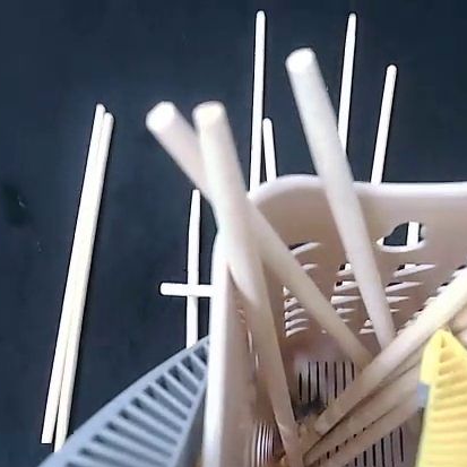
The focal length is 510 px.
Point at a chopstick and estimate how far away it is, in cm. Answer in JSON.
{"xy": [87, 214], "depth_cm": 26.0}
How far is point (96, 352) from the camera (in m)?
0.24
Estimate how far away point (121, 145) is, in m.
0.27
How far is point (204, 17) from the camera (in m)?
0.28
